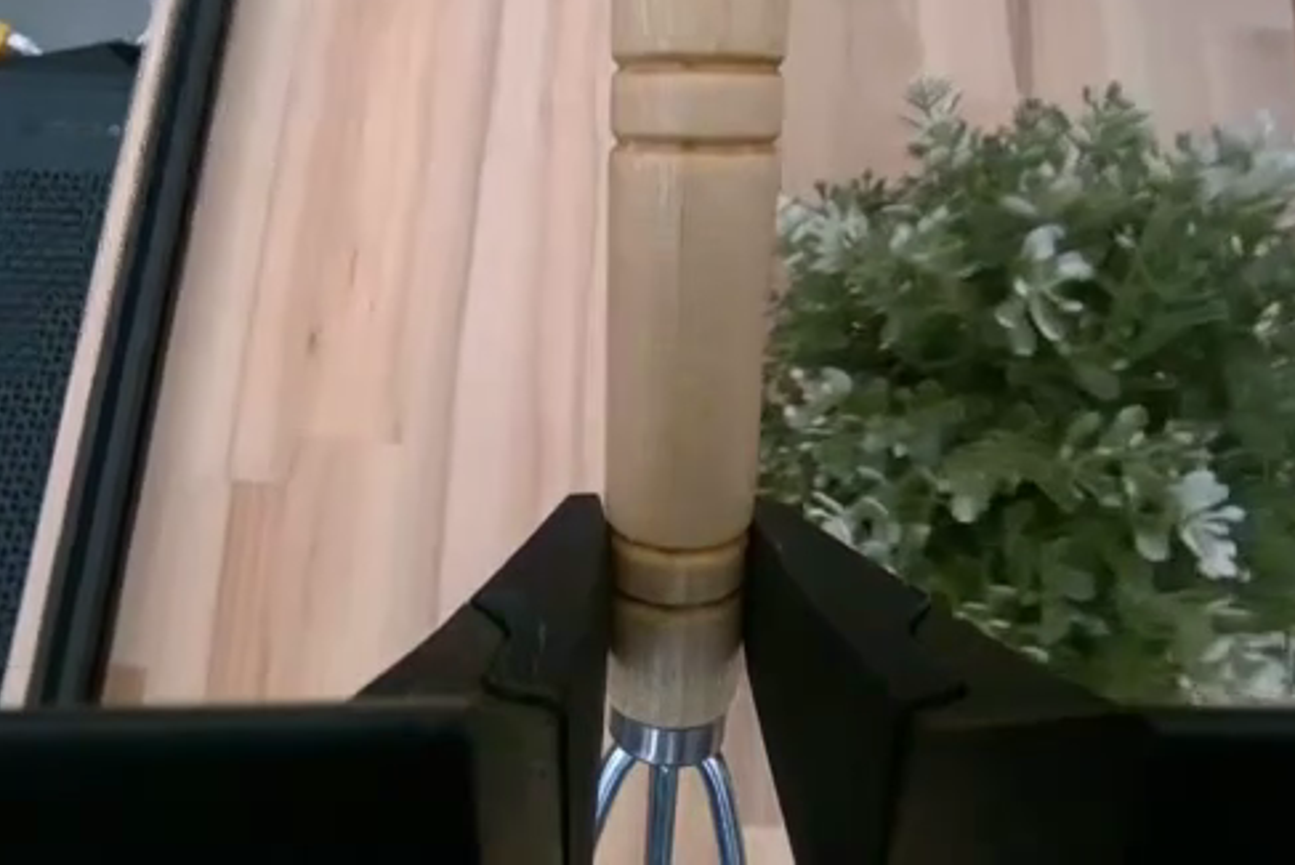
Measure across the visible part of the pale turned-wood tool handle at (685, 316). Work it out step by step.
Real size ≈ 1.6 cm
Edge pixels: (610, 316), (764, 318)
Size in the image = √((764 − 610)² + (318 − 316)²) = 154 px
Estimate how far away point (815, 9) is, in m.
0.425
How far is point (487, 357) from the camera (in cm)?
37.9
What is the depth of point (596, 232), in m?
0.395
